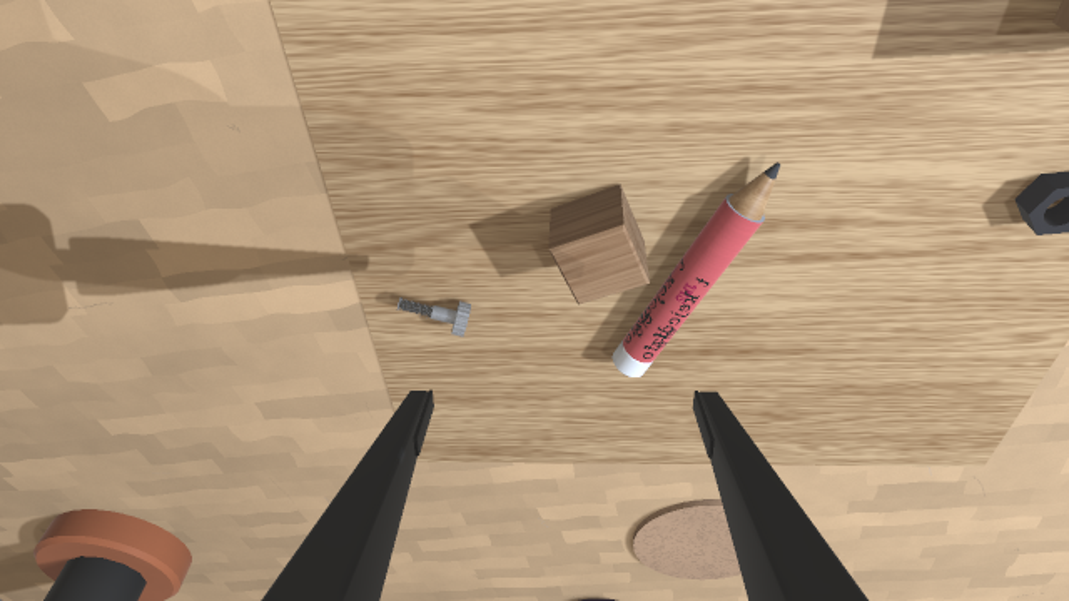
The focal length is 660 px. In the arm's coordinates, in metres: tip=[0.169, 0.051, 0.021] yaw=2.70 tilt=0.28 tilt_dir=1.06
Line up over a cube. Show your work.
Cube: at (598, 246)
Where the gripper would land: (566, 198)
Error right in the picture ~ 0.011 m
Error up in the picture ~ -0.002 m
Picture right, in the arm's axes = (cos(yaw), sin(yaw)) = (cos(2.70), sin(2.70)) = (-0.904, 0.427)
Picture up, in the arm's axes = (-sin(yaw), cos(yaw)) = (-0.427, -0.904)
Move = error right * picture right + error up * picture up = 0.011 * (-0.904, 0.427) + (-0.002) * (-0.427, -0.904) = (-0.009, 0.007) m
New position = tip + move = (0.169, 0.051) + (-0.009, 0.007) = (0.160, 0.058) m
Length of the move = sqrt((-0.009)**2 + 0.007**2) = 0.011 m
Lined up before the move (within 0.02 m)? 0.011 < 0.02, so yes
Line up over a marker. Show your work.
Marker: at (695, 274)
Where the gripper would land: (566, 198)
Error right in the picture ~ 0.048 m
Error up in the picture ~ -0.024 m
Picture right, in the arm's axes = (cos(yaw), sin(yaw)) = (cos(2.70), sin(2.70)) = (-0.904, 0.427)
Picture up, in the arm's axes = (-sin(yaw), cos(yaw)) = (-0.427, -0.904)
Move = error right * picture right + error up * picture up = 0.048 * (-0.904, 0.427) + (-0.024) * (-0.427, -0.904) = (-0.033, 0.042) m
New position = tip + move = (0.169, 0.051) + (-0.033, 0.042) = (0.136, 0.093) m
Length of the move = sqrt((-0.033)**2 + 0.042**2) = 0.053 m
Lined up before the move (within 0.02 m)? 0.053 >= 0.02, so no
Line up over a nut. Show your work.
Nut: at (1041, 197)
Where the gripper would land: (566, 198)
Error right in the picture ~ 0.162 m
Error up in the picture ~ 0.006 m
Picture right, in the arm's axes = (cos(yaw), sin(yaw)) = (cos(2.70), sin(2.70)) = (-0.904, 0.427)
Picture up, in the arm's axes = (-sin(yaw), cos(yaw)) = (-0.427, -0.904)
Move = error right * picture right + error up * picture up = 0.162 * (-0.904, 0.427) + 0.006 * (-0.427, -0.904) = (-0.149, 0.064) m
New position = tip + move = (0.169, 0.051) + (-0.149, 0.064) = (0.020, 0.115) m
Length of the move = sqrt((-0.149)**2 + 0.064**2) = 0.162 m
Lined up before the move (within 0.02 m)? 0.162 >= 0.02, so no
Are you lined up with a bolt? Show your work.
Bolt: at (441, 314)
Where the gripper would land: (566, 198)
Error right in the picture ~ -0.053 m
Error up in the picture ~ -0.050 m
Picture right, in the arm's axes = (cos(yaw), sin(yaw)) = (cos(2.70), sin(2.70)) = (-0.904, 0.427)
Picture up, in the arm's axes = (-sin(yaw), cos(yaw)) = (-0.427, -0.904)
Move = error right * picture right + error up * picture up = -0.053 * (-0.904, 0.427) + (-0.050) * (-0.427, -0.904) = (0.069, 0.023) m
New position = tip + move = (0.169, 0.051) + (0.069, 0.023) = (0.238, 0.074) m
Length of the move = sqrt(0.069**2 + 0.023**2) = 0.073 m
Lined up (within 0.02 m)? 0.073 >= 0.02, so no
